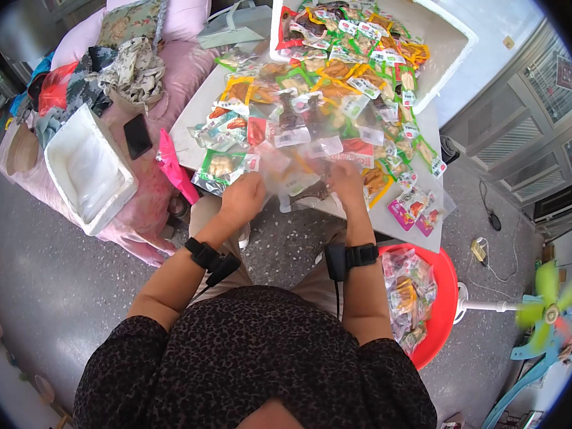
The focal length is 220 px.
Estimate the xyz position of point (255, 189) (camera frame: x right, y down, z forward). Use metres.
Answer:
(-0.053, -0.043, 0.372)

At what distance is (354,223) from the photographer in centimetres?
37.7

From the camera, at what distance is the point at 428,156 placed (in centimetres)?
55.8

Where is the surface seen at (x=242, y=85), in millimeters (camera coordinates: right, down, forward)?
(-110, -336, 490)

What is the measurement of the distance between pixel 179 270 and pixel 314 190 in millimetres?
310

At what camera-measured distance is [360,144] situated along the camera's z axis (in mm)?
491

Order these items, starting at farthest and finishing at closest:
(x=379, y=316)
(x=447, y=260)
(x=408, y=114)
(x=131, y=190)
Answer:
(x=447, y=260)
(x=408, y=114)
(x=131, y=190)
(x=379, y=316)

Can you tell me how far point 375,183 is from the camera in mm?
506

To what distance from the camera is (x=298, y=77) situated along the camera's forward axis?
0.498 meters

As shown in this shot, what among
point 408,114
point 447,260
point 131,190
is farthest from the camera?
point 447,260

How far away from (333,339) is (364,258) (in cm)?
16.4

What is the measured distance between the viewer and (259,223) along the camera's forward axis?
36.95 inches

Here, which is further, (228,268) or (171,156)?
(171,156)

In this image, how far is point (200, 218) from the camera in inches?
18.91

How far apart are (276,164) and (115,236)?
0.484 m

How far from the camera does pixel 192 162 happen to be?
18.71 inches

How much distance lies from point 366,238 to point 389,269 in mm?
587

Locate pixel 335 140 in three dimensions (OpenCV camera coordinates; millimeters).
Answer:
(114, -167, 467)

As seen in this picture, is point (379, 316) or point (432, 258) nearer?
point (379, 316)

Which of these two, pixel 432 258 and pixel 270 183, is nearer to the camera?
pixel 270 183

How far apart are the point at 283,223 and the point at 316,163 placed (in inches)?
19.49

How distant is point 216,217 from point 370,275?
28.0cm

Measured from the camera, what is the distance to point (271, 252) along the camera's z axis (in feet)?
2.979
